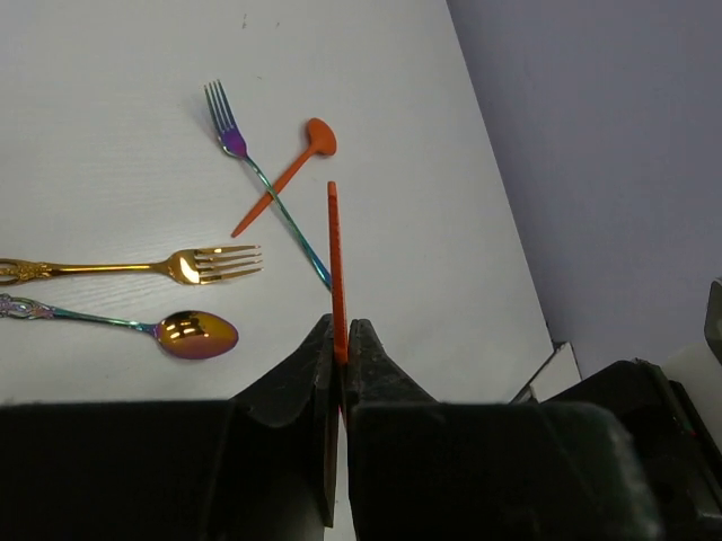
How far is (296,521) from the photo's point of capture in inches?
2.52

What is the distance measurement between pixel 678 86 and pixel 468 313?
445 mm

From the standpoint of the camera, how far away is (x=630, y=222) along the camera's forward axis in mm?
699

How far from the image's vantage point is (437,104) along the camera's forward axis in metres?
0.64

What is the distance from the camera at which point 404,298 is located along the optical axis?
499mm

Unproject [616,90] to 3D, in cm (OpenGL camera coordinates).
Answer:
(38.5, 28.5, -66.7)

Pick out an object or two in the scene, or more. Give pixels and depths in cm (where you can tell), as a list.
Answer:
- orange stick [335, 259]
- blue fork [231, 134]: 36.8 cm

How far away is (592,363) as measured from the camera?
2.596 feet

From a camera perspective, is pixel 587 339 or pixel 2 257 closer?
pixel 2 257

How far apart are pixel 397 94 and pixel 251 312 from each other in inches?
14.54

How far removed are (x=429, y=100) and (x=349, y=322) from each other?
1.219 ft

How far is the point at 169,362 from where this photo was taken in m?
0.30

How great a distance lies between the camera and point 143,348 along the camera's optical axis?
0.29 m

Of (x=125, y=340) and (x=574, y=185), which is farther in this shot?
(x=574, y=185)

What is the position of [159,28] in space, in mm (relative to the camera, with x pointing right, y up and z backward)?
(-162, 197, -346)

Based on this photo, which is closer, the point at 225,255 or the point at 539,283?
the point at 225,255

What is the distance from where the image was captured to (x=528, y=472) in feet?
0.10

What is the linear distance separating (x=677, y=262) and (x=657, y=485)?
25.84 inches
